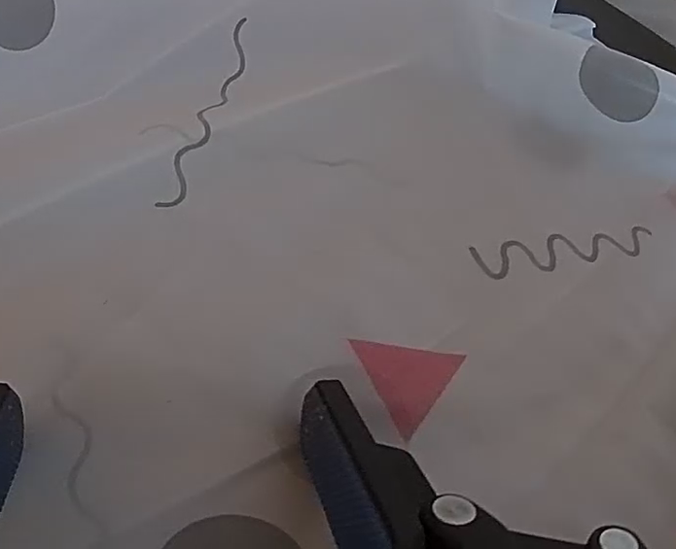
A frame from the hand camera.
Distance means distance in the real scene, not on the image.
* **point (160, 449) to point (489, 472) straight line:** 6.9 cm
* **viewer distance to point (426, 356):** 13.9 cm
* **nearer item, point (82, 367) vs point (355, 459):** point (355, 459)
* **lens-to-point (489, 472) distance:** 12.2 cm
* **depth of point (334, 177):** 17.2 cm
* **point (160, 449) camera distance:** 11.4 cm
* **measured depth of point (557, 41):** 19.0 cm
